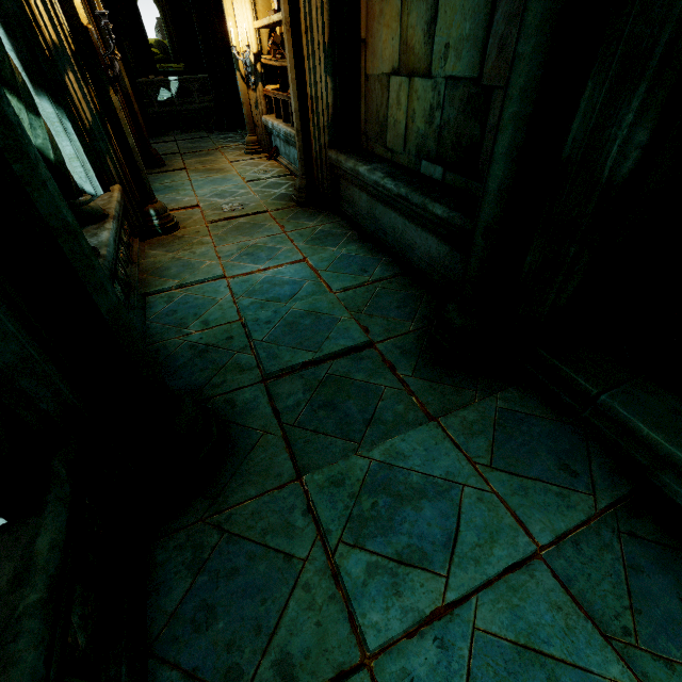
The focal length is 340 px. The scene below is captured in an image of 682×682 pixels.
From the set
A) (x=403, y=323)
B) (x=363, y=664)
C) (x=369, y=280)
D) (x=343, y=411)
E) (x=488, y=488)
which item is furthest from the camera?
(x=369, y=280)

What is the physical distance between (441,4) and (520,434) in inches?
147

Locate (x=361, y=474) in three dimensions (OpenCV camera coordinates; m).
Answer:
(0.13, 0.82, 2.08)

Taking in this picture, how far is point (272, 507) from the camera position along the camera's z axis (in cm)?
199

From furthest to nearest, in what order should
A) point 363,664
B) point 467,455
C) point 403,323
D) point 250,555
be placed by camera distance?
point 403,323
point 467,455
point 250,555
point 363,664

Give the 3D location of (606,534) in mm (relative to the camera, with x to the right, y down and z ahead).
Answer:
(1436, 1045, 1842)

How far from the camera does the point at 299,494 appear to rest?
2043 millimetres

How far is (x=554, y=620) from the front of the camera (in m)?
1.56

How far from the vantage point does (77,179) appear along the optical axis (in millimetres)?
3893

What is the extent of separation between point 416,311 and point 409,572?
7.39 ft

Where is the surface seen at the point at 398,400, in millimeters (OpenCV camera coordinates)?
(433, 449, 2588)

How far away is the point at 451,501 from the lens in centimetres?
194

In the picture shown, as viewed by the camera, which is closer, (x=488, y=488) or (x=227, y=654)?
(x=227, y=654)

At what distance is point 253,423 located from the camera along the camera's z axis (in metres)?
2.45

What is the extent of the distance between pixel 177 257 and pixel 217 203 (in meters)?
2.01

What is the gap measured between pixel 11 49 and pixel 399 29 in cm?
376

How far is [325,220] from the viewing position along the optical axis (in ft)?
17.2

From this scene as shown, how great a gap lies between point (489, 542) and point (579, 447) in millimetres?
915

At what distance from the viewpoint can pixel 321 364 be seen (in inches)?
114

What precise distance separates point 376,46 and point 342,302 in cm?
320

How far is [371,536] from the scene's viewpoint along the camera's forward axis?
1821mm

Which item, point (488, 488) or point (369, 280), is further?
point (369, 280)
